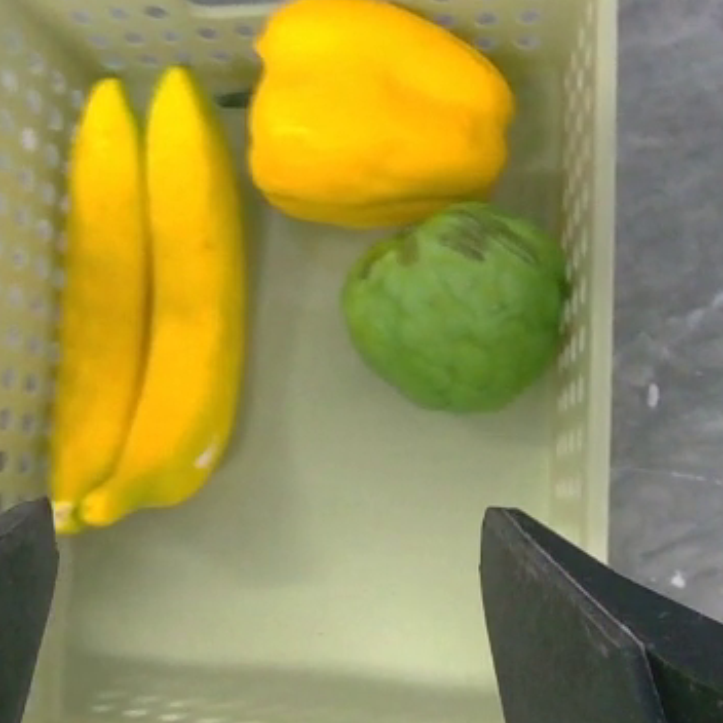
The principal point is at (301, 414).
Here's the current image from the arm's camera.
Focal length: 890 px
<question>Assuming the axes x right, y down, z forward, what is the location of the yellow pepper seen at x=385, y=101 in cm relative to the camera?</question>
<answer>2.7, -10.2, 29.0</answer>
